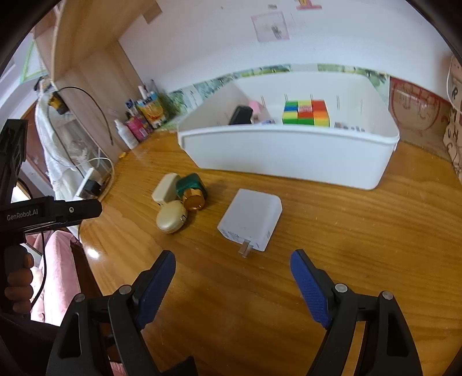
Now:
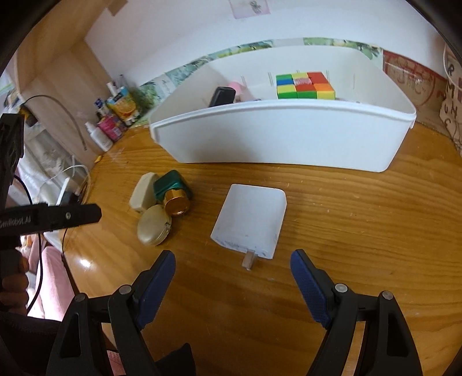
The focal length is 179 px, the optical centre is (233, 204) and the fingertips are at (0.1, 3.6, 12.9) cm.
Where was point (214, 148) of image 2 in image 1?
[229, 159]
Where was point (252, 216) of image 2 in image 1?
[252, 214]
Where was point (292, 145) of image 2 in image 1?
[292, 162]
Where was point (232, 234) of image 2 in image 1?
[234, 227]
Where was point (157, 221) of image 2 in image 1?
[175, 213]
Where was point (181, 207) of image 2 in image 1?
[197, 203]
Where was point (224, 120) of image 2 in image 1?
[240, 138]
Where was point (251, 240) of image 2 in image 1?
[247, 232]
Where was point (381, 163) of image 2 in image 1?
[369, 182]
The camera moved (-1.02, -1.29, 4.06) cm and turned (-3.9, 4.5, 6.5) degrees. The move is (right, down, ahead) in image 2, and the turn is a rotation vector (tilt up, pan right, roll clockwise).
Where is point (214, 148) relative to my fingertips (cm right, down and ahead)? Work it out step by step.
In image 1: (229, 159)
Lens distortion: small
With the camera's turn undone = (229, 159) rotated by (3.9, -4.5, -6.5) degrees = (209, 147)
Disparity in x = 209 - 214 = -5 px, too small to triangulate
Depth ≈ 20.2 cm
Right of the camera ≈ -2.3 cm
Down from the camera ≈ -6.5 cm
From the fingertips = (right, down, depth) - fingertips = (-2.3, -6.5, 20.2) - (0.1, 3.6, 12.9) = (-2.4, -10.1, 7.3) cm
Between the fingers? no
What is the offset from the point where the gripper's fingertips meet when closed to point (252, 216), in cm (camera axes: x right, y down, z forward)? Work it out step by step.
In image 1: (252, 214)
Lens distortion: small
With the camera's turn undone = (252, 214) rotated by (3.9, -4.5, -6.5) degrees = (238, 200)
Disparity in y = 200 - 216 = -16 px
Pixels from centre = 200 - 204 = -4 px
Depth = (focal length × move down - pixels from centre × move ahead) / disparity = (179 × (-1.29) - (-4) × 4.06) / (-16) = (-230.91 - (-16.24)) / (-16) = -214.67 / (-16) = 13.4 cm
Right of the camera = (x - centre x) × depth / focal length = (252 - 233) × 13.4 / 179 = 1.4 cm
Down from the camera = (y - centre y) × depth / focal length = (216 - 204) × 13.4 / 179 = 0.9 cm
From the fingertips = (right, down, depth) - fingertips = (1.4, 0.9, 13.4) - (0.1, 3.6, 12.9) = (1.3, -2.7, 0.5) cm
Between the fingers? no
